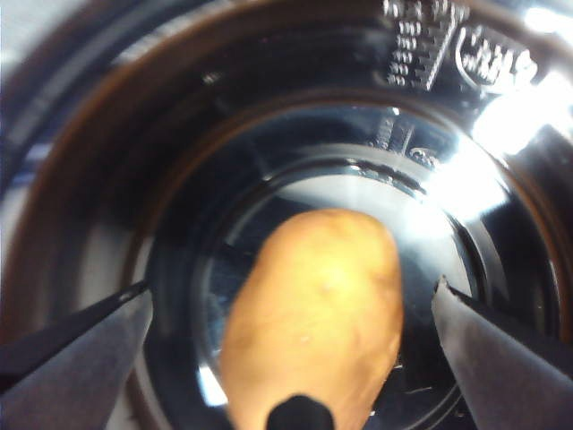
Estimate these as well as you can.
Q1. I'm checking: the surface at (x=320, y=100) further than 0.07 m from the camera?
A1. yep

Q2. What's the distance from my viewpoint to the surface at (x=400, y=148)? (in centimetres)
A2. 19.5 cm, roughly.

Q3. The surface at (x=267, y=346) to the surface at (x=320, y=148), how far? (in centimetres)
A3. I'd say 11.0 cm.

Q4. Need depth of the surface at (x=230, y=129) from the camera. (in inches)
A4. Somewhere near 7.0 in.

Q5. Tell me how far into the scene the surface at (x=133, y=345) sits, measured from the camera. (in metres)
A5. The depth is 0.116 m.

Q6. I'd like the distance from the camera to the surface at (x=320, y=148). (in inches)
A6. It's roughly 8.0 in from the lens.

